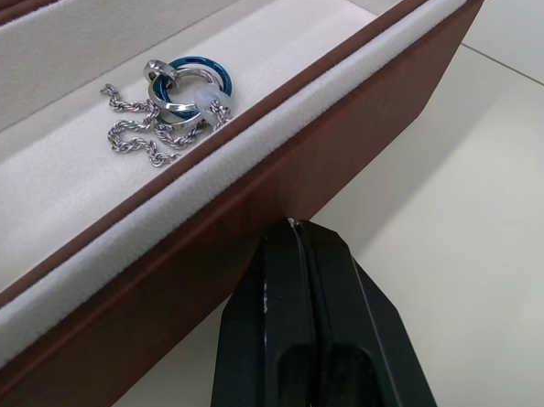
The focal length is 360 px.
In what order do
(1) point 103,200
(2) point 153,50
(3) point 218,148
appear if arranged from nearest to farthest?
(3) point 218,148, (1) point 103,200, (2) point 153,50

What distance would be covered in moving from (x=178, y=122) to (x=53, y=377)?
0.311ft

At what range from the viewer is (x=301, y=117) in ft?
0.244

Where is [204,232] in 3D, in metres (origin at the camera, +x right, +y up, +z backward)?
(-0.013, -0.006, -0.071)

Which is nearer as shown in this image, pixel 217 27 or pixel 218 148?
pixel 218 148

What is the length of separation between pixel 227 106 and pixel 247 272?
3.17 inches

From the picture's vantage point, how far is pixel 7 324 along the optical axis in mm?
54

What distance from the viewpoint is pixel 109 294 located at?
6.3 cm

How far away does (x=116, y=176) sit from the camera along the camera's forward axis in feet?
0.409

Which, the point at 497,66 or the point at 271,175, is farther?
the point at 497,66

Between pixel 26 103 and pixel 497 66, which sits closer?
pixel 26 103

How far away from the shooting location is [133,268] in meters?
0.065

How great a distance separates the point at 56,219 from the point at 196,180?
3.14 inches

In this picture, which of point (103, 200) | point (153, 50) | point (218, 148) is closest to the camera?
point (218, 148)

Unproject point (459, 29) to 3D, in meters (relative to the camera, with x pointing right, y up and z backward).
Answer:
(0.058, 0.054, -0.109)

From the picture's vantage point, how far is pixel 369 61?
0.082m

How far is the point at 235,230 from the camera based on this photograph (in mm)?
79

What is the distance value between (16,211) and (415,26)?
134mm

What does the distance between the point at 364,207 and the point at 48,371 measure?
0.337 feet

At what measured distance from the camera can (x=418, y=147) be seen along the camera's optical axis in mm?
144

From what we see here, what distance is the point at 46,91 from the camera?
133mm

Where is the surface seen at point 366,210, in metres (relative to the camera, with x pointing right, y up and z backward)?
(0.034, -0.003, -0.128)
